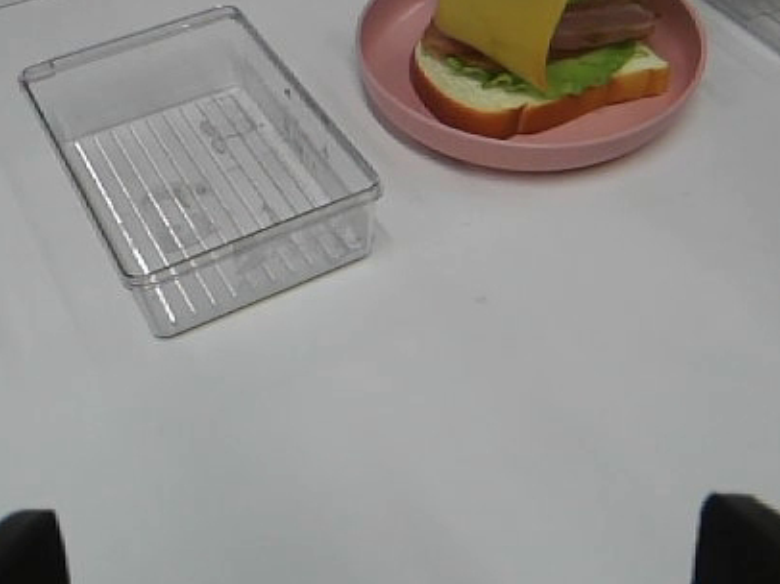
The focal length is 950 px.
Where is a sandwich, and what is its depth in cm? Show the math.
Location: (529, 45)
Edges: (438, 5), (656, 94)
Apparent size = sqrt((656 - 438)**2 + (94 - 5)**2) = 235 px
Physical size ~ 14.0 cm
Distance from the camera = focal length * physical size / apparent size = 950 * 14.0 / 235 = 56.6 cm
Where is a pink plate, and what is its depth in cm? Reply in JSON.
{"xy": [398, 14], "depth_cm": 62.1}
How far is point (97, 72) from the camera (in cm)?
55.2
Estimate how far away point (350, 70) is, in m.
0.608
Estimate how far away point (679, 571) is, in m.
0.380
